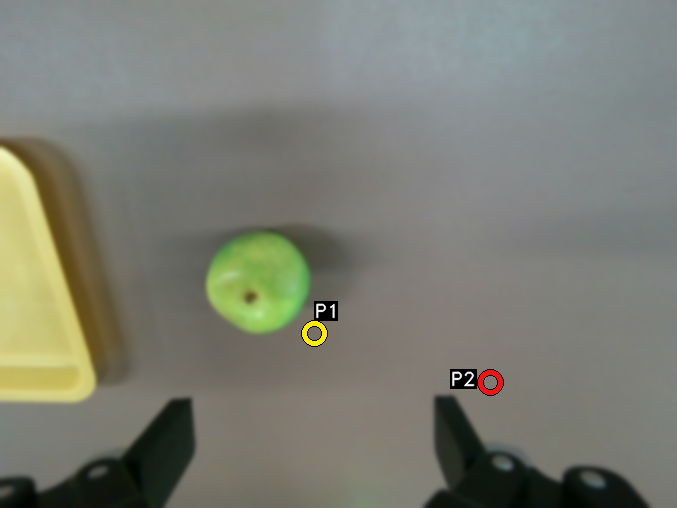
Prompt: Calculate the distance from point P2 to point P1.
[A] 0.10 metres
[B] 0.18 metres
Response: [B] 0.18 metres

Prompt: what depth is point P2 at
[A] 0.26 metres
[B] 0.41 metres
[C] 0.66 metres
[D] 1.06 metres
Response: [B] 0.41 metres

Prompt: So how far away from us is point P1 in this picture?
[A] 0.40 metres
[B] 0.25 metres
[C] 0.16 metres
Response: [A] 0.40 metres

